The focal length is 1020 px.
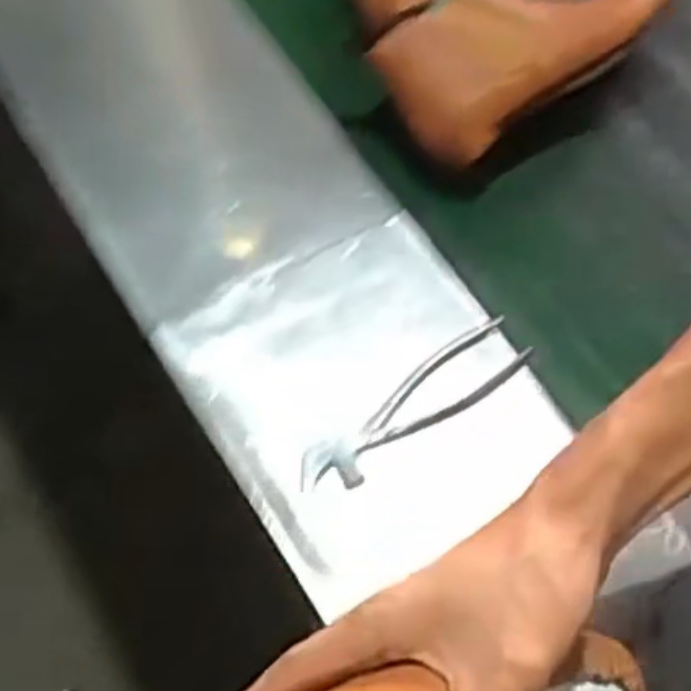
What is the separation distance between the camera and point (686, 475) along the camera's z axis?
410 millimetres

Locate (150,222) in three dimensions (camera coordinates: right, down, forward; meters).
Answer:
(-0.152, -0.096, 0.829)

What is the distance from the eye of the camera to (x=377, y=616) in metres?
0.400

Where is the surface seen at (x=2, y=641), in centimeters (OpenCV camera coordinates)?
(-43.8, 38.2, 133.1)

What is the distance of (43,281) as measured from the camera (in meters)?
1.329

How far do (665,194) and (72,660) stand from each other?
942mm

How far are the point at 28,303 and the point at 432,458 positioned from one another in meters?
0.799

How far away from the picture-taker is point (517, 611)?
0.381 m

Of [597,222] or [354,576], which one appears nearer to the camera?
[354,576]

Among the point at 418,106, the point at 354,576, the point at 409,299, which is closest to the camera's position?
the point at 354,576

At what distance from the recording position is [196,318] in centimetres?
78.4

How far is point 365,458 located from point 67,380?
82.7 cm

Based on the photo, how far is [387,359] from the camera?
75.2cm

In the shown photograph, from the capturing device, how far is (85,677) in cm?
132.3

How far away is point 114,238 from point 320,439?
0.808ft

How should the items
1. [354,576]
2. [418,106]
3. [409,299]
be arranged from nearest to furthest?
[354,576] < [409,299] < [418,106]

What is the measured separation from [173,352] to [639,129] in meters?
0.477

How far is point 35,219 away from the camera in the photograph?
4.136ft

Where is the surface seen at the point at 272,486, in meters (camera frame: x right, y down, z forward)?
(-0.048, 0.096, 0.694)

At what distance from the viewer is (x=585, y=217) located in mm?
883

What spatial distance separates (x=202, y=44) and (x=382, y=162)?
312 millimetres

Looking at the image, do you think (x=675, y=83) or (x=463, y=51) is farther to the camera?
(x=675, y=83)
